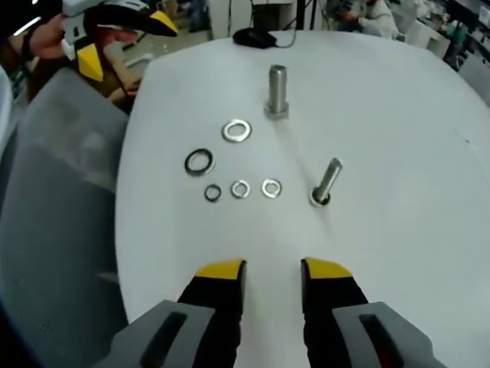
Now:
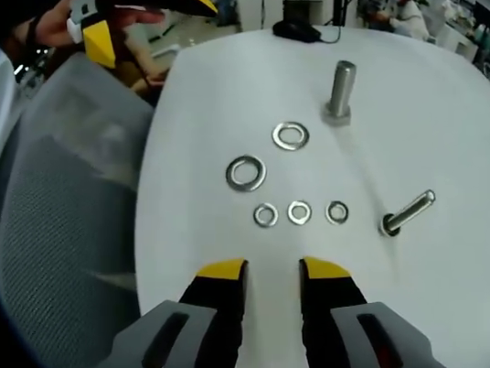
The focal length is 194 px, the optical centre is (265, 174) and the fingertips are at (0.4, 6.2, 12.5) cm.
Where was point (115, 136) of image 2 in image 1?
[95, 143]
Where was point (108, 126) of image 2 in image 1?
[89, 134]
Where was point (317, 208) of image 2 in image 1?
[255, 185]
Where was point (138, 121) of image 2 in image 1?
[114, 129]
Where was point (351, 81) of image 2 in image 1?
[283, 81]
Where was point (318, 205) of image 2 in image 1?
[256, 183]
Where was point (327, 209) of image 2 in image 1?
[264, 186]
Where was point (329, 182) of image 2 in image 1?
[267, 166]
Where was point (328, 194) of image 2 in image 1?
[265, 174]
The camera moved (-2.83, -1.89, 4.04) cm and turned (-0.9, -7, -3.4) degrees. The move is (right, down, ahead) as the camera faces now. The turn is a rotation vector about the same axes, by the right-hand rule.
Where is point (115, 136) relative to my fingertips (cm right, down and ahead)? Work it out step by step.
Match in image 1: (95, 143)
Lens distortion: too large to triangulate
Depth: about 18.7 cm
Right of the camera: about -19.0 cm
Down from the camera: about -4.8 cm
From the fingertips = (right, down, depth) - fingertips = (-19.0, -4.8, 18.7) - (0.4, 6.2, 12.5) = (-19.4, -11.0, 6.2) cm
Is that point where the fingertips would close? no
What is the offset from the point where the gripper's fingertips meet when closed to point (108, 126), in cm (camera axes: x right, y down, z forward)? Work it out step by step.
Match in image 1: (89, 134)
Lens distortion: too large to triangulate
Depth: about 17.6 cm
Right of the camera: about -19.6 cm
Down from the camera: about -6.0 cm
From the fingertips = (right, down, depth) - fingertips = (-19.6, -6.0, 17.6) - (0.4, 6.2, 12.5) = (-20.0, -12.2, 5.1) cm
Is that point where the fingertips would close? no
